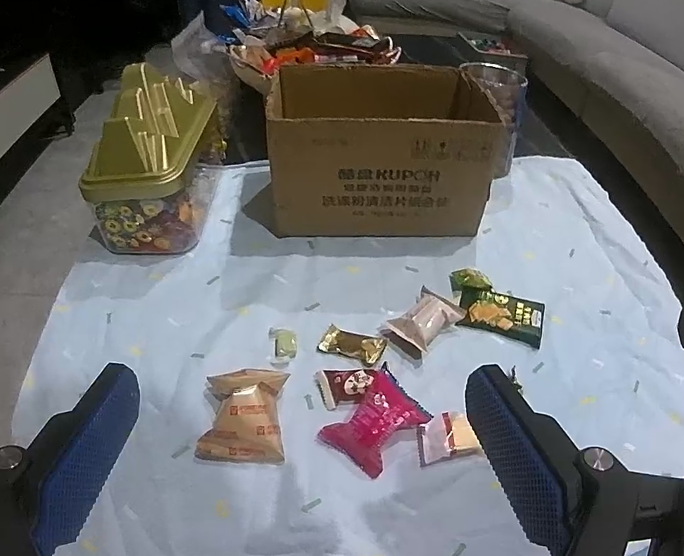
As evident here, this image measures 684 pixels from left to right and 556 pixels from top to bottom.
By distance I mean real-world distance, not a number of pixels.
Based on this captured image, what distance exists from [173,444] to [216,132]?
1.301ft

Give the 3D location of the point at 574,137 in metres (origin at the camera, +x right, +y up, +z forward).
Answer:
(0.917, 0.525, 1.468)

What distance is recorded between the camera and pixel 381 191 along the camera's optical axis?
17.34 inches

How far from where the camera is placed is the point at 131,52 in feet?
6.436

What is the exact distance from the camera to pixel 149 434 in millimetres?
320

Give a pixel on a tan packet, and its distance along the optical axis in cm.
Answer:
(242,416), 30.6 cm

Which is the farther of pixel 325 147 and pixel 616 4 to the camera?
pixel 616 4

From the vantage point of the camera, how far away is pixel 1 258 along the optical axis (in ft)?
3.345

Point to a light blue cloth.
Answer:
(379, 534)

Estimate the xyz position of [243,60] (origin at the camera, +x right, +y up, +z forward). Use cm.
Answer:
(-14.2, 31.9, 57.6)

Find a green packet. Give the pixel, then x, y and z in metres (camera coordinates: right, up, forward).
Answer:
(500, 317), at (0.152, -0.039, 0.401)

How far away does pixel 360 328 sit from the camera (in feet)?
1.331

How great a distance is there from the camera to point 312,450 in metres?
0.321

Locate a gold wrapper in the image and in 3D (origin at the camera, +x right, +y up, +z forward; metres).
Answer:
(350,345), at (0.008, -0.059, 0.382)

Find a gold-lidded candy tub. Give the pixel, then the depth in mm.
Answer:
(147, 171), 399 mm

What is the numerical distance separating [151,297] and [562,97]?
63.74 inches

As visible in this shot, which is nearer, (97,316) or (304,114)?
(97,316)

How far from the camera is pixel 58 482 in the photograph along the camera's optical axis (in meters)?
0.064

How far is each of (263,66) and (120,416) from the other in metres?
0.618

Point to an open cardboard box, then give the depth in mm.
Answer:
(379, 164), 415 mm

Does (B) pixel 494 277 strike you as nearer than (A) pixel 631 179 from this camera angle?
Yes

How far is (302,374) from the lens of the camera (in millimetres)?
370

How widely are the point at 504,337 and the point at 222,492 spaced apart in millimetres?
283
